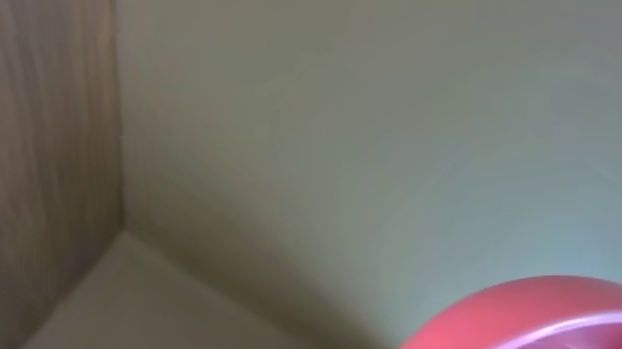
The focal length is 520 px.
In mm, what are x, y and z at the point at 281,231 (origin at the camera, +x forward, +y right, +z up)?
(681, -37, -75)

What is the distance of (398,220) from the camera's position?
0.527 meters

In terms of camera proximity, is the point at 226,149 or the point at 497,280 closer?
the point at 497,280

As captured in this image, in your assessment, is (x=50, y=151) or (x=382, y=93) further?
(x=50, y=151)

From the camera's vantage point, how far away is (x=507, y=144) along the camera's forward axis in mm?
379

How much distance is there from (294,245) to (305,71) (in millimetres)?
312

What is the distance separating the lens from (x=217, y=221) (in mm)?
759

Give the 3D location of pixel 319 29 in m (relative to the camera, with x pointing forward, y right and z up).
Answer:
(0.396, 0.008, 0.106)

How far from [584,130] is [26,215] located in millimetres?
552

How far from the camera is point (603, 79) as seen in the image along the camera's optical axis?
30.3 centimetres

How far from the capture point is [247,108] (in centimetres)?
51.5

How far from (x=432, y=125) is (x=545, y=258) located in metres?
0.171

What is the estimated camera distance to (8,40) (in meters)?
0.400

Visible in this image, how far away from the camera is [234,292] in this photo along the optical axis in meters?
0.961

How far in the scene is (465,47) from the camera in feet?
1.114

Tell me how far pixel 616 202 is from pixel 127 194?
70.7cm

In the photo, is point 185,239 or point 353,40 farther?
point 185,239

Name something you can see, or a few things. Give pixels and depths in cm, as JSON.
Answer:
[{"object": "pale wall", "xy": [499, 92], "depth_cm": 35.0}]
